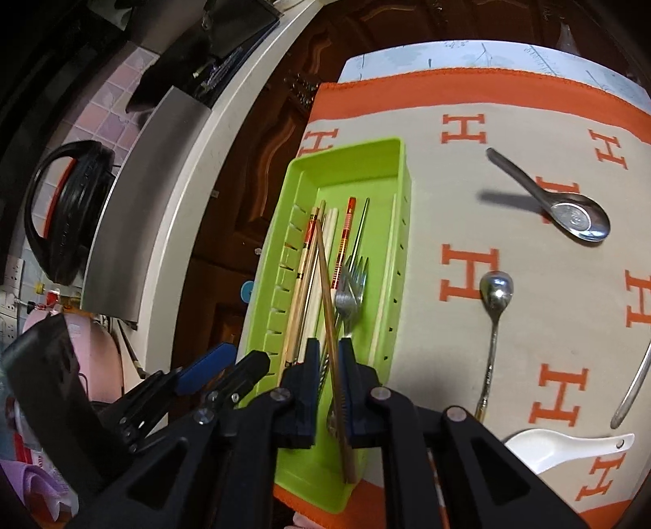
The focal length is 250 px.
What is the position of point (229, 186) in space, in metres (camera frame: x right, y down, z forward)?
(-0.143, -0.138, 0.329)

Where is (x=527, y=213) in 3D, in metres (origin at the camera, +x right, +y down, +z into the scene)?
(0.158, -0.052, 0.144)

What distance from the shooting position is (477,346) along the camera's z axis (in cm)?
14.9

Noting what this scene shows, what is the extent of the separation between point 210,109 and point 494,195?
41.8 centimetres

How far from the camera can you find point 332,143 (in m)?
0.267

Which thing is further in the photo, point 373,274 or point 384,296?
point 373,274

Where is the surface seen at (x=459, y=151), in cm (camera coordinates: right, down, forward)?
(12.3, -11.9, 18.4)

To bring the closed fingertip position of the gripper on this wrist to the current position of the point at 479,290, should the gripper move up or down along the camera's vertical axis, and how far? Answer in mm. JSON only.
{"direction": "up", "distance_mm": 29}

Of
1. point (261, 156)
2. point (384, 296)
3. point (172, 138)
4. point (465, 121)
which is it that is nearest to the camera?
point (384, 296)

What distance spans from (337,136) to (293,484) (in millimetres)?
362

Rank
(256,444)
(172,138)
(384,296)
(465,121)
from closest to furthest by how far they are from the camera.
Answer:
1. (256,444)
2. (384,296)
3. (465,121)
4. (172,138)

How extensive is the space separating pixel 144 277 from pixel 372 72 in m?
0.448

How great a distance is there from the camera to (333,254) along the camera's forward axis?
229mm

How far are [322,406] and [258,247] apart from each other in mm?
279

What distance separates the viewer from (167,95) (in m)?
0.238

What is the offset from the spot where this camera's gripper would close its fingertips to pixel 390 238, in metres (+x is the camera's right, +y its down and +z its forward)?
(0.040, -0.064, 0.027)

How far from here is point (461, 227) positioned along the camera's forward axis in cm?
17.4

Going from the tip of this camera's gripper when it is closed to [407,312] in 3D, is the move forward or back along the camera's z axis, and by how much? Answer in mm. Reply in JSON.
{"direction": "forward", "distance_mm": 55}

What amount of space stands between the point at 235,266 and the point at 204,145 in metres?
0.187

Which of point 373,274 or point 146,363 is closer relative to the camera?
point 373,274

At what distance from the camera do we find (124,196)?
0.763ft

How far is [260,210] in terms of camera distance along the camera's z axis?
15.49 inches

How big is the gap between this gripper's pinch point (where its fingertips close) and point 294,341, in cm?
10.3

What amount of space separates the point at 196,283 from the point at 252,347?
0.164 metres

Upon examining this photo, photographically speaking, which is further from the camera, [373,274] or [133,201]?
[133,201]

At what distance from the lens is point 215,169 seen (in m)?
0.286

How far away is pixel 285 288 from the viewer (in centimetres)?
23.1
